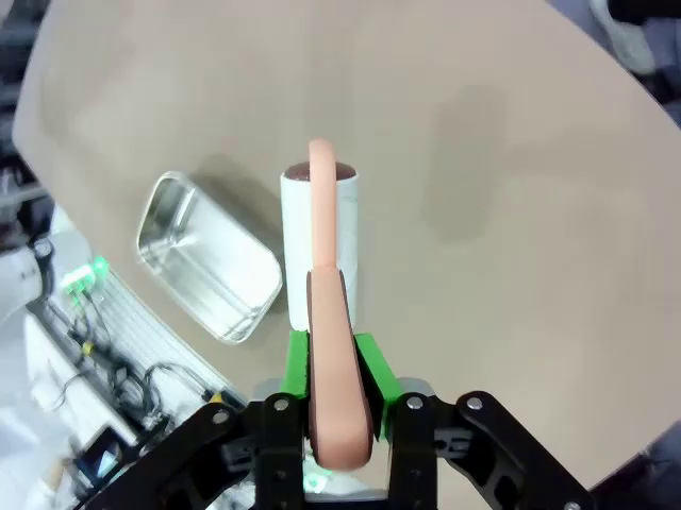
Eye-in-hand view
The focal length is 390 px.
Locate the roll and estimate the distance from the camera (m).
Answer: column 297, row 238, 0.19 metres
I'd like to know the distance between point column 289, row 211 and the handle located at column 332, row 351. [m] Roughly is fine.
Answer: 0.09 metres.
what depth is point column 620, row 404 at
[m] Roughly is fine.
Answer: 0.35 metres.
